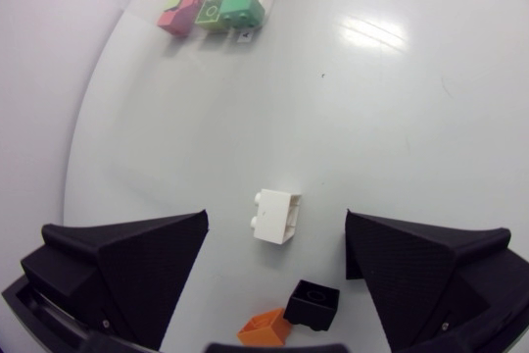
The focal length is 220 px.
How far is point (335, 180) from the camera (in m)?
0.15
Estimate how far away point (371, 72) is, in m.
0.15
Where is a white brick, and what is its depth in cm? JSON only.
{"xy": [274, 216], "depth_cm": 13.1}
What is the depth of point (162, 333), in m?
0.05
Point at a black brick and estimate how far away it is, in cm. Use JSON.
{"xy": [312, 301], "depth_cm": 11.8}
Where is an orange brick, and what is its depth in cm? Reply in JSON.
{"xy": [264, 328], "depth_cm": 12.0}
